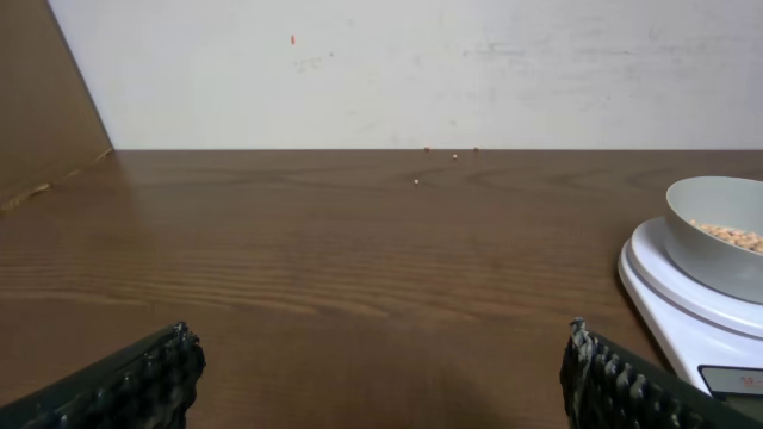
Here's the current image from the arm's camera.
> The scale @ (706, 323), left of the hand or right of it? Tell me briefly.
In this image, the scale @ (706, 323) sits on the gripper's right.
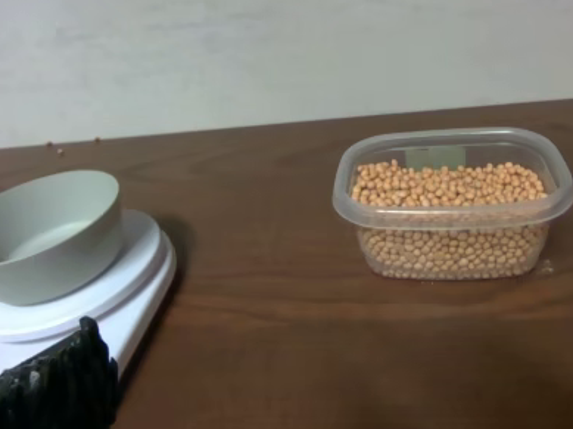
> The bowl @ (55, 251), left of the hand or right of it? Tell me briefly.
In this image, the bowl @ (55, 251) sits on the gripper's left.
